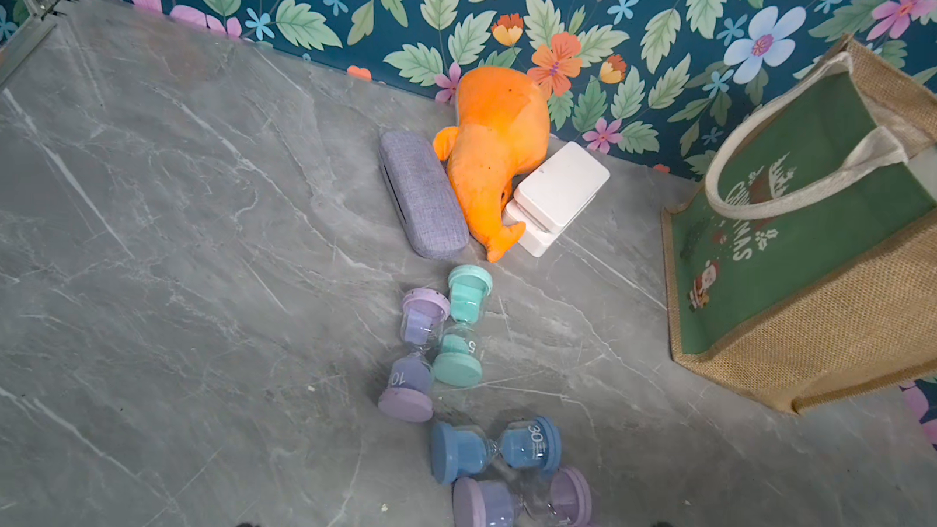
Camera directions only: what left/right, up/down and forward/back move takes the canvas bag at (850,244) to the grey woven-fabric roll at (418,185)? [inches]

14 inches left, then 3 inches up, then 4 inches forward

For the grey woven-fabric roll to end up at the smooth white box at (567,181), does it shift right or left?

Right

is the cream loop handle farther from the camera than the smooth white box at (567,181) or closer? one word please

Closer

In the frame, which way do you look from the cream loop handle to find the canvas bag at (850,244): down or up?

Down

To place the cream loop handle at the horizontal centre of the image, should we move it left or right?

Left

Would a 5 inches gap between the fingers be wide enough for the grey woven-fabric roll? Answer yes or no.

Yes

